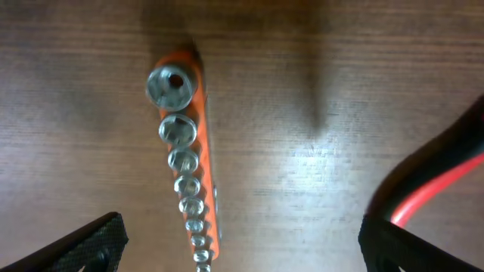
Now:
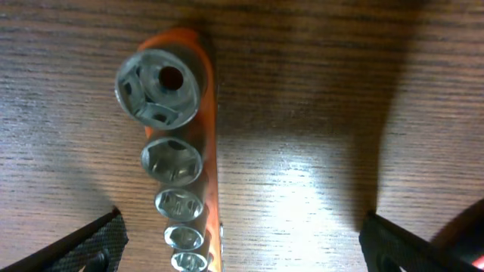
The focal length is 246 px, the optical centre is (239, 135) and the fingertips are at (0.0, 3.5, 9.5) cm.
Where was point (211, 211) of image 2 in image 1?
[205, 172]
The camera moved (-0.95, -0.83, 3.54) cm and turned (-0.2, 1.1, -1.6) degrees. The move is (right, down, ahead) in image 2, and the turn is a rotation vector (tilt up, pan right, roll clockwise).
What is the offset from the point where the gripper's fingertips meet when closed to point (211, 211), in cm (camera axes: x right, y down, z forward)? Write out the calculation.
Match in image 1: (205, 172)
Lens distortion: small
Without the rotation = (205, 172) rotated by (0.2, -1.1, 1.6) degrees = (199, 170)
Parallax in y = 170 - 211 = -41 px
Pixels from centre = 170 - 135 = 35 px
Depth = (focal length × move down - pixels from centre × move ahead) / parallax = (246 × (-0.83) - 35 × 3.54) / (-41) = (-204.18 - 123.9) / (-41) = -328.08 / (-41) = 8.0 cm
Right of the camera = (x - centre x) × depth / focal length = (211 - 239) × 8.0 / 246 = -0.9 cm
Down from the camera = (y - centre y) × depth / focal length = (211 - 135) × 8.0 / 246 = 2.5 cm
Offset = (right, down, depth) - fingertips = (-0.9, 2.5, 8.0) - (0.0, 3.5, 9.5) = (-0.9, -1.0, -1.5) cm
Between the fingers? maybe
